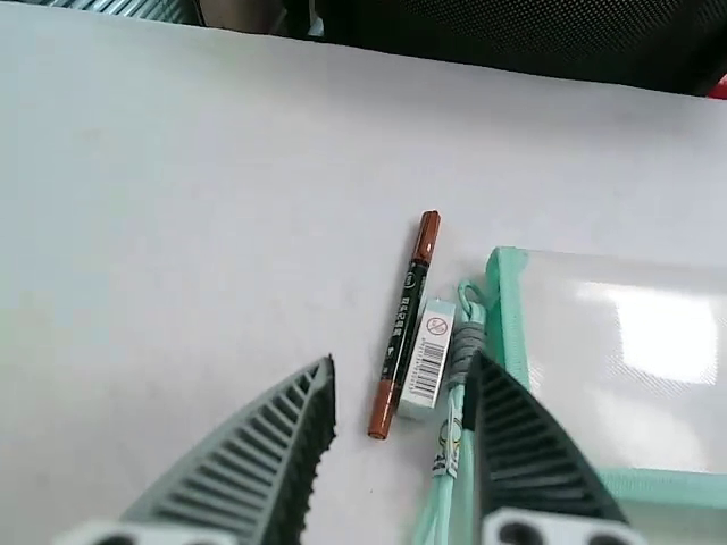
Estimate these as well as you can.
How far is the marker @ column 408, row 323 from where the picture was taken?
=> Around 26.0 centimetres.
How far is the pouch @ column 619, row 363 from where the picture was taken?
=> Around 26.1 centimetres.
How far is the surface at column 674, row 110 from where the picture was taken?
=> Around 38.6 centimetres.
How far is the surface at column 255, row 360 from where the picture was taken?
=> Around 25.9 centimetres.
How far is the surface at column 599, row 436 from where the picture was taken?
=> Around 23.9 centimetres.
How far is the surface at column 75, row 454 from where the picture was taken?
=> Around 23.0 centimetres.
